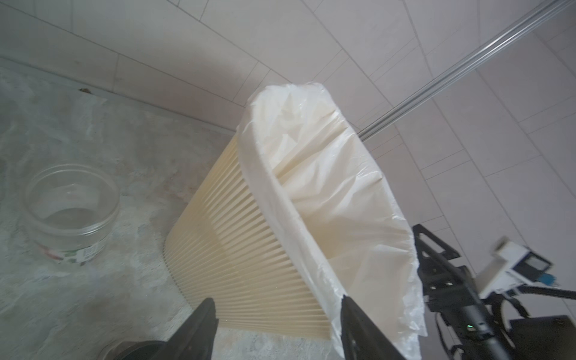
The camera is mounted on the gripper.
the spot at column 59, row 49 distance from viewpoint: 339 mm
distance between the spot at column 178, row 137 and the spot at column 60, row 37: 220 mm
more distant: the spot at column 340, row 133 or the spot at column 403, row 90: the spot at column 403, row 90
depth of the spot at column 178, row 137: 456 mm
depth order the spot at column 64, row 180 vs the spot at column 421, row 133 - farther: the spot at column 421, row 133
